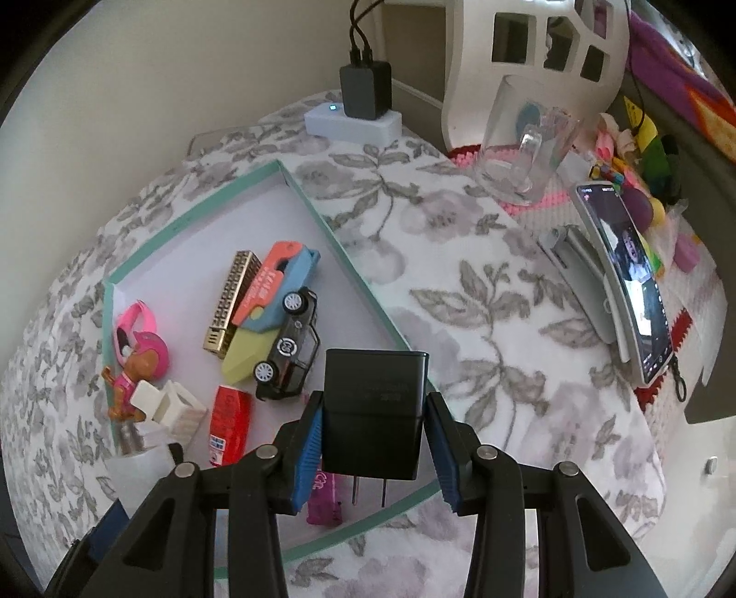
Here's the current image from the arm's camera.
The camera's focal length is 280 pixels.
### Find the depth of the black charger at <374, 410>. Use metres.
About 0.102 m.

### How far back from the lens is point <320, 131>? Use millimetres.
279 mm or so.

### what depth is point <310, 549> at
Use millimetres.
About 114 mm.

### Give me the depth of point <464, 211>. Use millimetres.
Close to 219 mm.

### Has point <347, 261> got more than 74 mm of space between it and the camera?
Yes.

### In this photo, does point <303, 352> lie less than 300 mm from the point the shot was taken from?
Yes.

